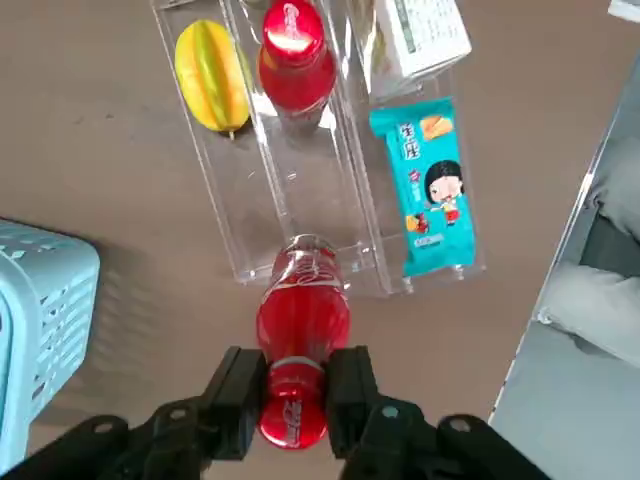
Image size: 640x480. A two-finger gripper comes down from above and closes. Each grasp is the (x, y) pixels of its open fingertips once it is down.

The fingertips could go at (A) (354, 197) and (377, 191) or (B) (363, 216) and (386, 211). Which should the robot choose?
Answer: A

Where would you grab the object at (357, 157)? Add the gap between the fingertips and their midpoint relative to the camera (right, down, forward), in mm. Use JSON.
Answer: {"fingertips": [[337, 173], [377, 161]], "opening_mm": 47, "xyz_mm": [39, -87, 440]}

